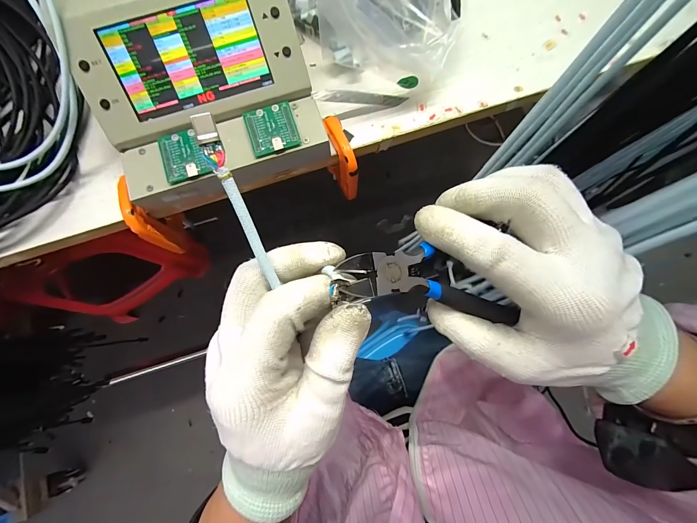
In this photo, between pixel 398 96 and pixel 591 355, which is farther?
pixel 398 96

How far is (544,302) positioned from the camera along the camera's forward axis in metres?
0.130

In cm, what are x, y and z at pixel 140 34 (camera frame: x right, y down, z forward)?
(-15.5, -16.8, 23.4)

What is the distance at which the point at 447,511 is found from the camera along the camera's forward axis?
7.07 inches

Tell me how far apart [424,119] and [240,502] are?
312 millimetres

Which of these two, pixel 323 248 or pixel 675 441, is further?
pixel 675 441

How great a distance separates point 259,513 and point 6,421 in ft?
1.634

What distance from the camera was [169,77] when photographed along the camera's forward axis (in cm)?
24.6

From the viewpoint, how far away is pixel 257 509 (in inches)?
5.98

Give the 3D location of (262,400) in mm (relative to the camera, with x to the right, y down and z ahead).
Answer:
(-35, 56, 127)

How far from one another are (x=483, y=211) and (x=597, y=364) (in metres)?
0.085

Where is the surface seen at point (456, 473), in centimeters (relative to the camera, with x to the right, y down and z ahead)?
(6.7, 13.2, 19.6)

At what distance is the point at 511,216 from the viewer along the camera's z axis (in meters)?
0.139

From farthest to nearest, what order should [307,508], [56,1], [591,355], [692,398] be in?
[307,508]
[56,1]
[692,398]
[591,355]

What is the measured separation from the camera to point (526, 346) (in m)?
0.150

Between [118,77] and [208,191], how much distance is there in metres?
0.101

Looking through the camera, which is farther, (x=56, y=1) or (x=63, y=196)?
(x=63, y=196)

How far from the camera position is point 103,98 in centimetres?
24.1

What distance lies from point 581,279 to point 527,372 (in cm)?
5.2

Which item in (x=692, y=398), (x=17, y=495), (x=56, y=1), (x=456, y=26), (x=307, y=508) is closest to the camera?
(x=692, y=398)

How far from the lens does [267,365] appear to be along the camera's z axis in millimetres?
126

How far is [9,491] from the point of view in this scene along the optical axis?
2.562ft

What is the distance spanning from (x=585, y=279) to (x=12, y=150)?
0.447m
